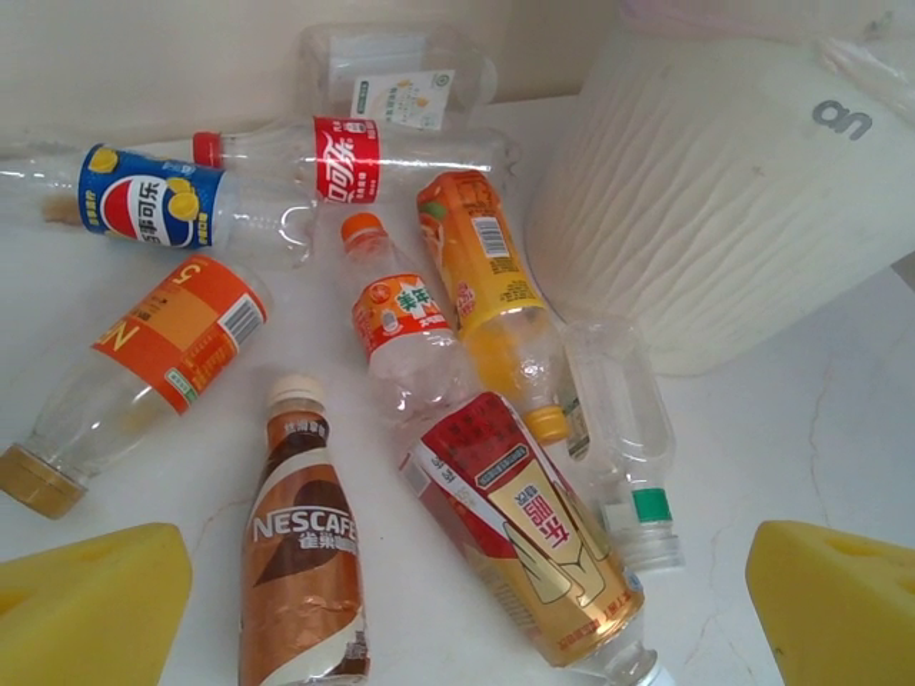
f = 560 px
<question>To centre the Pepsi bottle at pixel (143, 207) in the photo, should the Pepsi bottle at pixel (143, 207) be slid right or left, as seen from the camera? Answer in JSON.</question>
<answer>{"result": "right"}</answer>
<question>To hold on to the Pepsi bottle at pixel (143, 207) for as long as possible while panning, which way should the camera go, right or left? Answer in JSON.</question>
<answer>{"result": "left"}</answer>
